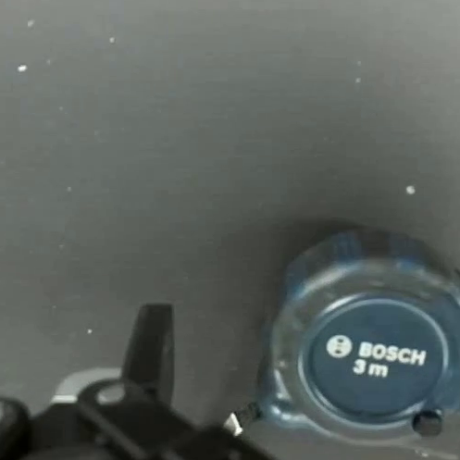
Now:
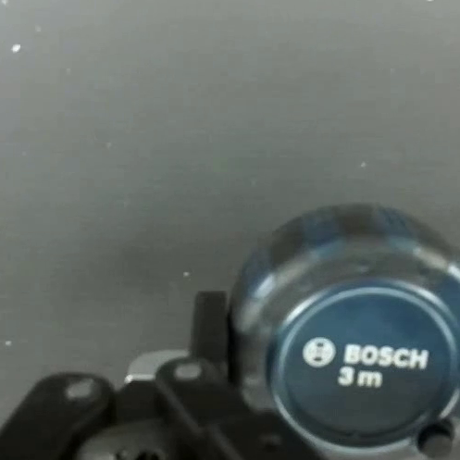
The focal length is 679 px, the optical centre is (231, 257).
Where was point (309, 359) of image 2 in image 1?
moved
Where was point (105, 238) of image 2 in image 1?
[29, 267]
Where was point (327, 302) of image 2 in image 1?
moved
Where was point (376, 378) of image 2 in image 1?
moved
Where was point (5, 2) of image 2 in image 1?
[27, 22]
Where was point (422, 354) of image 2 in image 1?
moved
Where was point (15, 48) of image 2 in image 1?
[19, 66]
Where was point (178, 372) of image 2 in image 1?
on the gripper
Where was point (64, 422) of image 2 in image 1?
on the gripper
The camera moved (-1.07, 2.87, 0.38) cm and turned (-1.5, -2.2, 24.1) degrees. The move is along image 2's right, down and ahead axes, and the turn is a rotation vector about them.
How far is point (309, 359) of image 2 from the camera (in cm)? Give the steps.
Same point in image 1: it moved, so can't triangulate
Depth by eye ~ 14.5 cm
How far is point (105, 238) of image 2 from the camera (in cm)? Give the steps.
Same point in image 1: (29, 267)
Lens distortion: small
Corrected for the turn = (29, 267) rotated by (1.5, 2.2, -24.1) degrees = (74, 325)
Parallax in y = 325 - 238 = 87 px
Pixels from centre = 325 - 257 = 68 px
Depth = (focal length * move down - pixels from centre * move ahead) / parallax = (679 * 2.87 - 68 * 0.38) / 87 = (1948.73 - 25.84) / 87 = 1922.89 / 87 = 22.1 cm
